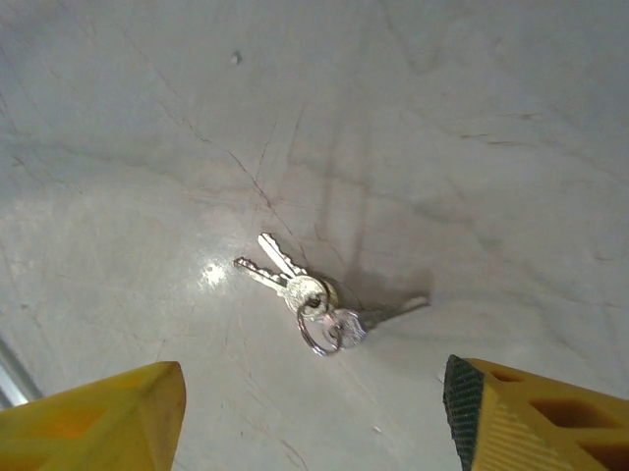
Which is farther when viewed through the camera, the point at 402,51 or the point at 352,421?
the point at 352,421

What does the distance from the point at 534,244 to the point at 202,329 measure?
0.412 ft

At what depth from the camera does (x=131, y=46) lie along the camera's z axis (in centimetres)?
14.9

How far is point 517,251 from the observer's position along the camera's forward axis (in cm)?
12.4

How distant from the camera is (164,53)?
0.479 feet

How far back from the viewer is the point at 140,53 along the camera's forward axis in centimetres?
14.9

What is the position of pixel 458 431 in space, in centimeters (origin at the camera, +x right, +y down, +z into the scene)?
(3.4, 4.4, 8.6)

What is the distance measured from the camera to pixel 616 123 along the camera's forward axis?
0.370 feet

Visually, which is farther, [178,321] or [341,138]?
[178,321]

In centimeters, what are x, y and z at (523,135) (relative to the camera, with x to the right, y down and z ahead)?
(6.6, -3.1, 11.9)

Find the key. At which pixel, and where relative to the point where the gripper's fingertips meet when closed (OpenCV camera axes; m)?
[278, 257], offset (-0.013, -0.027, 0.052)

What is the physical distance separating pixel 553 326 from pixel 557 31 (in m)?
0.091

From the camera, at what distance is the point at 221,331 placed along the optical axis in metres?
0.155

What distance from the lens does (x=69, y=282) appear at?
0.172 metres

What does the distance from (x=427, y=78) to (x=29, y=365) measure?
8.51 inches

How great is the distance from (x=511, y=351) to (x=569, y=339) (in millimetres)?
18

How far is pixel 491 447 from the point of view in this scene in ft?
0.235
